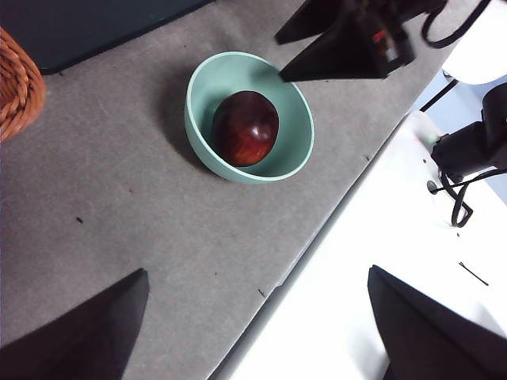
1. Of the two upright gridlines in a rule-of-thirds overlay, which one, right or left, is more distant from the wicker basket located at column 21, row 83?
right
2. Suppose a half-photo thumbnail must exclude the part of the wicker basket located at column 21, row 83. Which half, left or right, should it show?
right
